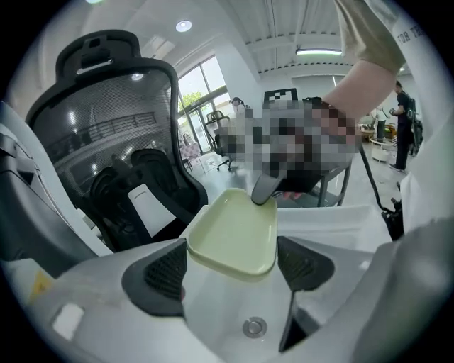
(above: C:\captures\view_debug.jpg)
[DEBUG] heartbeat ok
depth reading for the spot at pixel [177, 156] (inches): 15.3
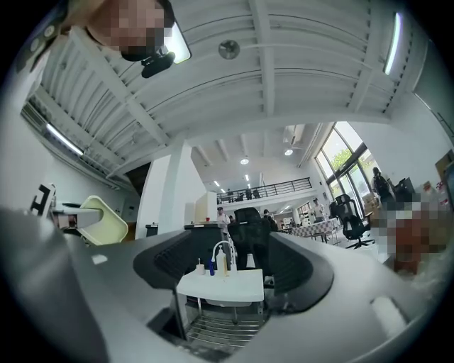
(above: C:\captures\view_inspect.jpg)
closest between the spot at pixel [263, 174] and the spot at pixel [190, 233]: spot at pixel [190, 233]
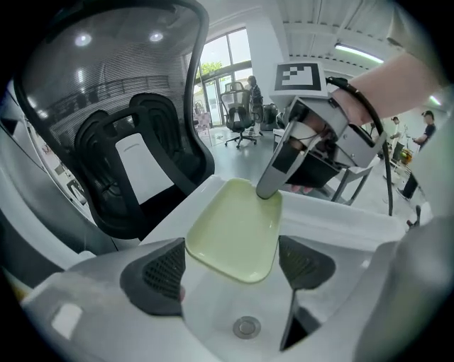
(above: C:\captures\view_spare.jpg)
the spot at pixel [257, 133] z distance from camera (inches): 95.3
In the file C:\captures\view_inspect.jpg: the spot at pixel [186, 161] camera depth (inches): 62.7
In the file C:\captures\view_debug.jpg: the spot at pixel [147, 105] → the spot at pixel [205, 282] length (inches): 18.9
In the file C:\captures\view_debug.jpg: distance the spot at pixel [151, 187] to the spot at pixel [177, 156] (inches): 6.5
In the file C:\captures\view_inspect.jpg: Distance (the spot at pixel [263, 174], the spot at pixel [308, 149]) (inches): 119.5
